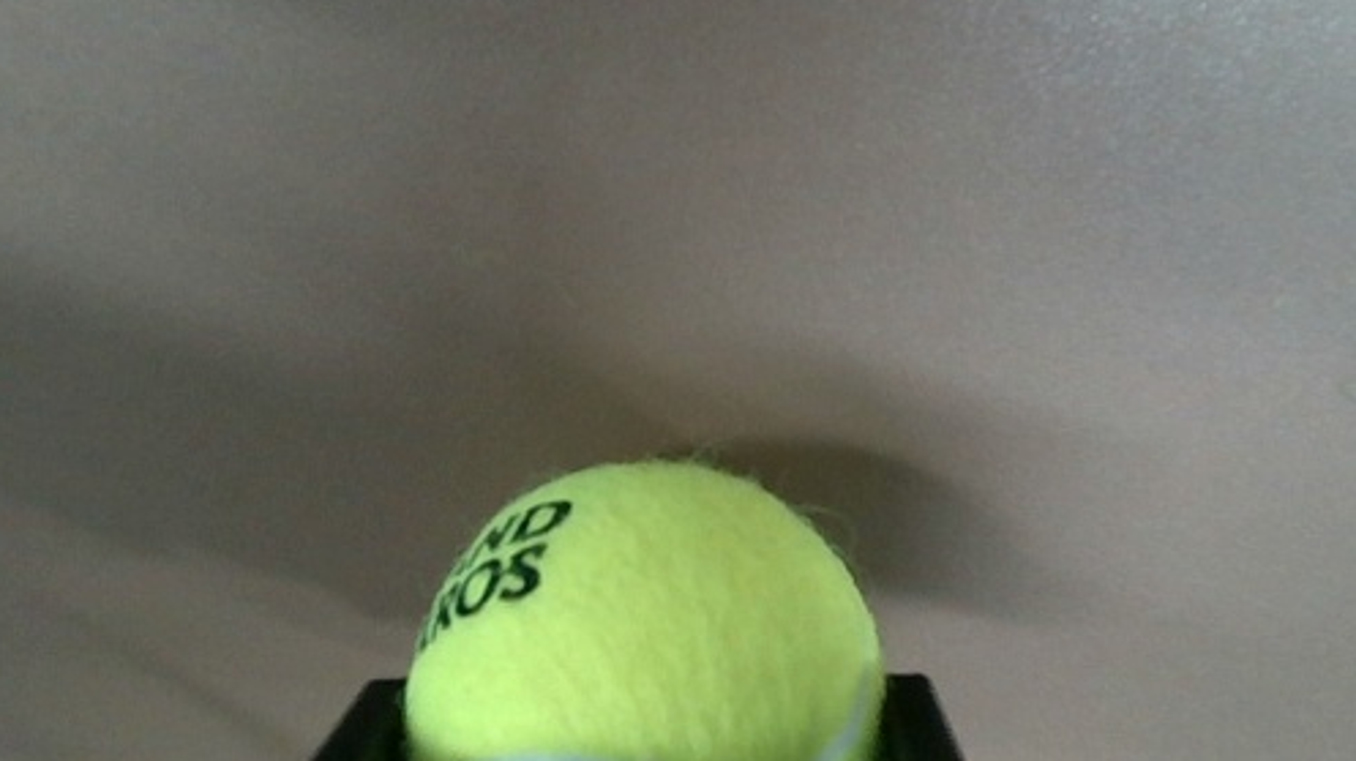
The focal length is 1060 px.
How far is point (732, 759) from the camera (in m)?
0.125
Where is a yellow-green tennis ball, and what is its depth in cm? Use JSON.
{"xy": [642, 705], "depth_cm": 12.5}
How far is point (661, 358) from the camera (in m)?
0.160
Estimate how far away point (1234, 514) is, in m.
0.165
